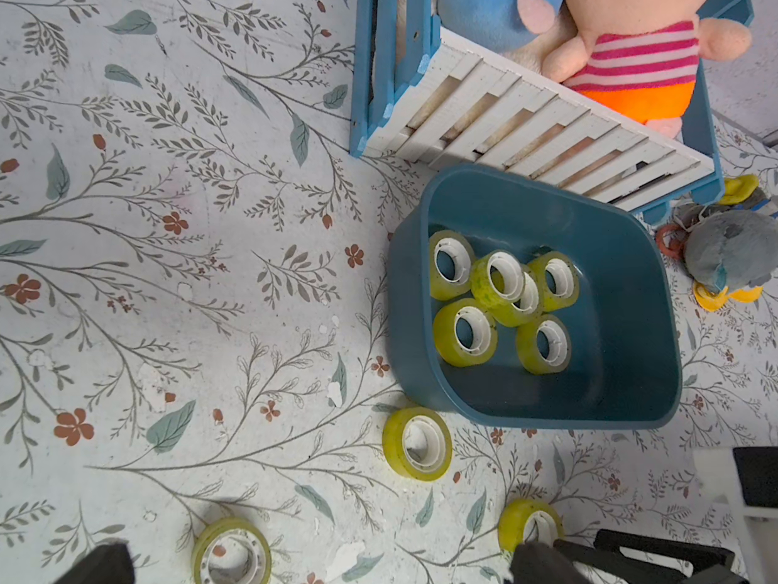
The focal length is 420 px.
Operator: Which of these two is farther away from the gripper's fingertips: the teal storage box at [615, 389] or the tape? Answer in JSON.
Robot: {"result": "teal storage box"}
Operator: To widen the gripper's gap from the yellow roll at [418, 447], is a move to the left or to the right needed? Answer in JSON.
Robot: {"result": "left"}
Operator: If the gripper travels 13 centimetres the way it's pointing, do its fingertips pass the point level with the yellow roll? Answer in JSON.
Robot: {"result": false}
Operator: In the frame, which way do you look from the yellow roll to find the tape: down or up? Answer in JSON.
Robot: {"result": "down"}
